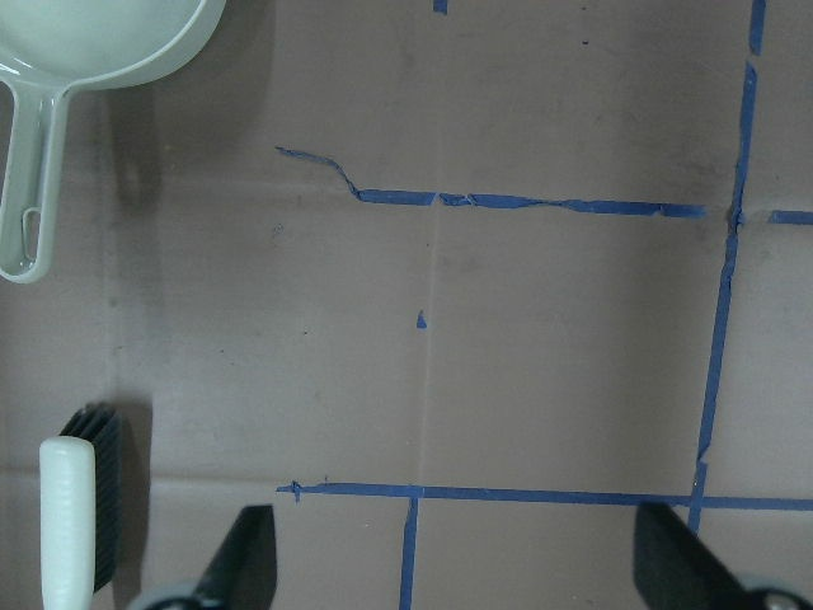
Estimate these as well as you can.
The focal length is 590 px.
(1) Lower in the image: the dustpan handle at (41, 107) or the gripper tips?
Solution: The gripper tips
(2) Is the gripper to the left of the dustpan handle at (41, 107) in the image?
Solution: No
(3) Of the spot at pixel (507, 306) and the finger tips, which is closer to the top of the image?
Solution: The spot at pixel (507, 306)
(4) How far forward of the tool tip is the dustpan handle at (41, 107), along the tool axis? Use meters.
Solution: Around 0.234 m
